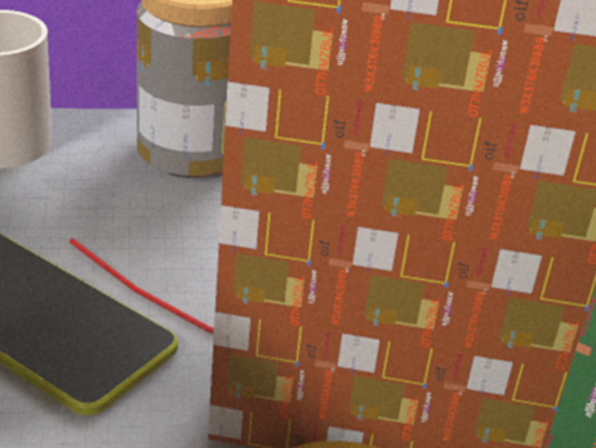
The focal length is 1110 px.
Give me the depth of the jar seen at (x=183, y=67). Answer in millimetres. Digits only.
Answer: 691
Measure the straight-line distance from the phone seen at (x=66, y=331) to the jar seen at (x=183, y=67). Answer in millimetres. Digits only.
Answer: 189
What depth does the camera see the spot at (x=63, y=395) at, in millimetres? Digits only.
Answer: 558
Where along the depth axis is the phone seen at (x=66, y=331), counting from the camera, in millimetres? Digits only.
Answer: 596
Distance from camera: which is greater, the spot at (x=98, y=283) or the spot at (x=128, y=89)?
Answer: spot at (x=128, y=89)
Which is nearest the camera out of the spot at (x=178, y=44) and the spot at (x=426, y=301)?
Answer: spot at (x=426, y=301)
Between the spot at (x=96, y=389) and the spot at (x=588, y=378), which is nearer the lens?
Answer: spot at (x=588, y=378)
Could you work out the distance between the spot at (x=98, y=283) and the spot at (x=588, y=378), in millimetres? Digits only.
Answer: 313
